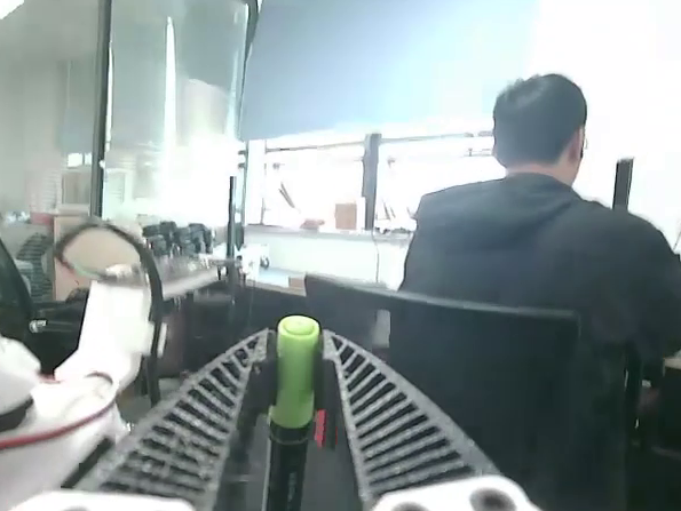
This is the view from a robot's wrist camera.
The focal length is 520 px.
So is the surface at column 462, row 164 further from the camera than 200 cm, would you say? No
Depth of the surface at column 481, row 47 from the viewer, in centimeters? Close to 166.1 cm.
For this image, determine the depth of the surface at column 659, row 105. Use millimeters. Around 1377 mm.
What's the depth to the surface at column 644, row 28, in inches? I'd say 55.5 in.
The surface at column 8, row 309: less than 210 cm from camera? Yes
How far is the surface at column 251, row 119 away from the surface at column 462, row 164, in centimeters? It comes to 95.7 cm.
